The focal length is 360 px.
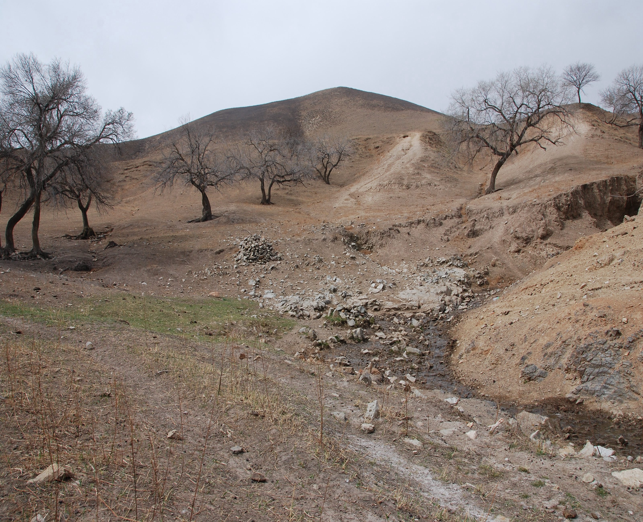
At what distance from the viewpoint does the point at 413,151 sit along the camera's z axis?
3669 centimetres

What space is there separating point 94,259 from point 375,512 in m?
18.9

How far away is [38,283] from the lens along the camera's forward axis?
11.1 meters

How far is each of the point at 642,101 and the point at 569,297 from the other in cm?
2943

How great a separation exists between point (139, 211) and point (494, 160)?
33.1 meters

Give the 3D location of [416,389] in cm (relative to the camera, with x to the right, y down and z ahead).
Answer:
(186, 253, 716)

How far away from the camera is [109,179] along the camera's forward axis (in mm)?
42969

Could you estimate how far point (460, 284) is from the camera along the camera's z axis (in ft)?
44.6

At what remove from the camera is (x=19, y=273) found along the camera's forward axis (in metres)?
11.9

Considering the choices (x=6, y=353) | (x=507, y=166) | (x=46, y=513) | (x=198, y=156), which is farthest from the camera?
(x=507, y=166)

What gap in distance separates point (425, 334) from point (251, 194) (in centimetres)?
2689

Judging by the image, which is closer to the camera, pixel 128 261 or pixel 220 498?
pixel 220 498

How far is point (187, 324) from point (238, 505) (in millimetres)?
7312

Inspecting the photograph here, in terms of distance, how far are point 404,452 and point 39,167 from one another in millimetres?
18193

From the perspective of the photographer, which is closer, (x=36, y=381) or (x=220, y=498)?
(x=220, y=498)

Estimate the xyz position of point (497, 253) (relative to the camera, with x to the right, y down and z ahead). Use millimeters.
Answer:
(7487, -321, 15492)

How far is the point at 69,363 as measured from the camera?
17.9ft

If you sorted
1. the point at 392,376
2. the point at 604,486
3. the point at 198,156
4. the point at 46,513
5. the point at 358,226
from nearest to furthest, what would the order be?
1. the point at 46,513
2. the point at 604,486
3. the point at 392,376
4. the point at 358,226
5. the point at 198,156

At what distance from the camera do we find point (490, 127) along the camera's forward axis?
72.9 feet

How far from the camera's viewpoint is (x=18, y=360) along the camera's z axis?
5.06 metres

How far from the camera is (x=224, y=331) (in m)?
9.64

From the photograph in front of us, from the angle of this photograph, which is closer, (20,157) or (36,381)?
(36,381)

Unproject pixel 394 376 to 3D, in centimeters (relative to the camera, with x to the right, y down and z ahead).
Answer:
(161, 257, 806)
